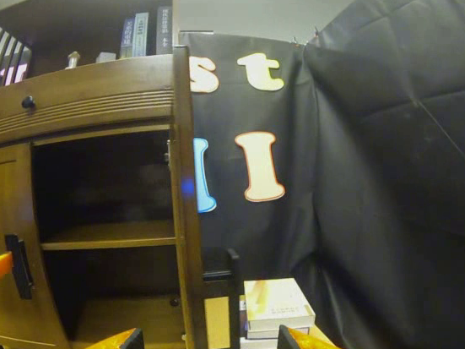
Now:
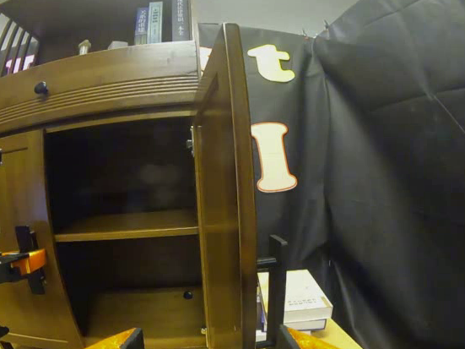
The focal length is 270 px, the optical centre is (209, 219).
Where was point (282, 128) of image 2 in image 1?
[270, 138]
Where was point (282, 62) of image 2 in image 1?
[271, 71]
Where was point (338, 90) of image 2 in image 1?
[327, 98]
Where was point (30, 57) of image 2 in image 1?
[23, 67]
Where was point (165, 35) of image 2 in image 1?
[150, 47]
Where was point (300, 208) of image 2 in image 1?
[288, 217]
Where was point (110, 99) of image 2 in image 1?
[92, 113]
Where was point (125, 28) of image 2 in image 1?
[113, 38]
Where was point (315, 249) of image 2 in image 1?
[303, 258]
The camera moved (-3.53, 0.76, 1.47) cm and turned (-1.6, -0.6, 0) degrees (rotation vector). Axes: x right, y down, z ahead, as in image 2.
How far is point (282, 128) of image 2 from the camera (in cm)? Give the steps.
Match in image 1: (270, 138)
Lens distortion: too large to triangulate
Depth by eye ≈ 107.7 cm
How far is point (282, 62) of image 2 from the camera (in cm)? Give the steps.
Match in image 1: (271, 71)
Lens distortion: too large to triangulate
Depth by eye ≈ 105.3 cm
